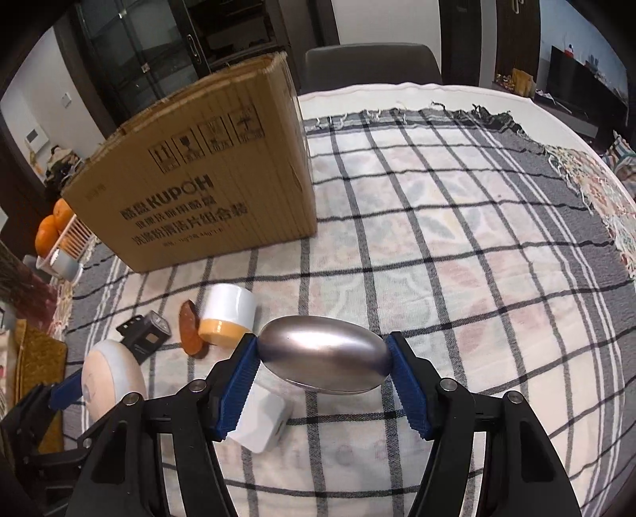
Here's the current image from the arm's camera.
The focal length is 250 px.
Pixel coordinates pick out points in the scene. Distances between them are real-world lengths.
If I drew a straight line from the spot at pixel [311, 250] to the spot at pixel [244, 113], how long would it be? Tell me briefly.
About 13.1 cm.
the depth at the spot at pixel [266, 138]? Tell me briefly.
About 13.0 cm from the camera.
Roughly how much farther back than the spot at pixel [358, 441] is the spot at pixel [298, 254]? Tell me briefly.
8.4 cm behind.
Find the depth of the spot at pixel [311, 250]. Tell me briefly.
It's 21.7 cm away.
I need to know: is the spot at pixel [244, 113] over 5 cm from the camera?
Yes.
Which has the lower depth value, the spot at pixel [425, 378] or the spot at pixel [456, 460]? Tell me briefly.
The spot at pixel [456, 460] is closer to the camera.
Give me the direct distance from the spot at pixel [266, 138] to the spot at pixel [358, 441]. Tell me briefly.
About 20.1 cm.
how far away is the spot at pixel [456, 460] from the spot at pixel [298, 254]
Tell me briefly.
19.5 cm
